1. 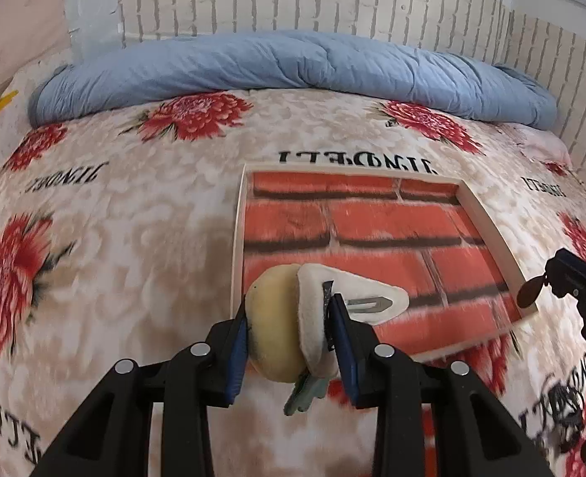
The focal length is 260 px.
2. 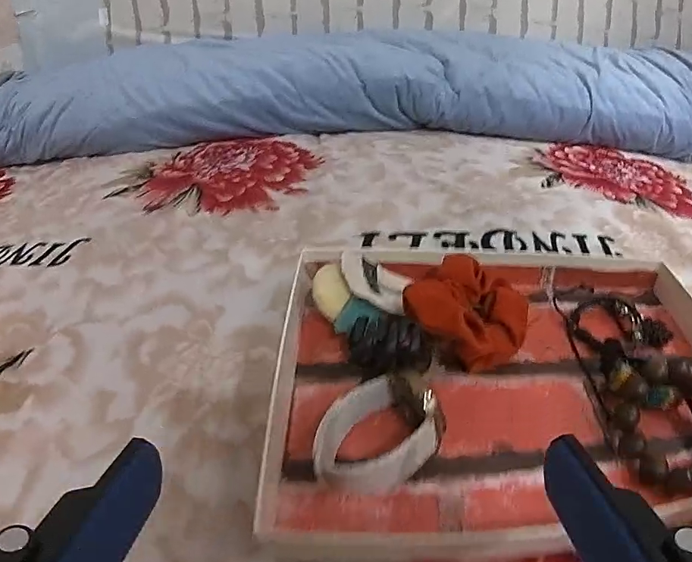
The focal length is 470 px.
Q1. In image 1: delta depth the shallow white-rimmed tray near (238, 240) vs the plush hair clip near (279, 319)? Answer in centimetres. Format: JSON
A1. {"value_cm": 14.0}

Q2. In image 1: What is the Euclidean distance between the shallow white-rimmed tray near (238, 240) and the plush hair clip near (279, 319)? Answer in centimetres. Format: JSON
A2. {"value_cm": 15.1}

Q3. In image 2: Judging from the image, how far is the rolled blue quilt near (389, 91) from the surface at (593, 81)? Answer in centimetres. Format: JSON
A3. {"value_cm": 37.4}

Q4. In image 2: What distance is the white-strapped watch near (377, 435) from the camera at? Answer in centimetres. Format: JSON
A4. {"value_cm": 26.1}

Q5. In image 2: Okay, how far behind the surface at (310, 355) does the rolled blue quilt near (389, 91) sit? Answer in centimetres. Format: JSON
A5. {"value_cm": 38.2}

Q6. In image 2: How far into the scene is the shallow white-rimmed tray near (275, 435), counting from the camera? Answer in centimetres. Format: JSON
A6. {"value_cm": 23.7}

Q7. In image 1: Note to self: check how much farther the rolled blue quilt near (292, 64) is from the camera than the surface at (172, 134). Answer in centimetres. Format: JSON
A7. {"value_cm": 13.4}

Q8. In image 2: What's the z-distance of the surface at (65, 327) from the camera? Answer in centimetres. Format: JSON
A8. {"value_cm": 35.0}

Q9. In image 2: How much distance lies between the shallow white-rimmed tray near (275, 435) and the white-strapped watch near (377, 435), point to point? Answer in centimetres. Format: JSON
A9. {"value_cm": 6.1}

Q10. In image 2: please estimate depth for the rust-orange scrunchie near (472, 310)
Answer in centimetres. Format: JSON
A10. {"value_cm": 29.5}

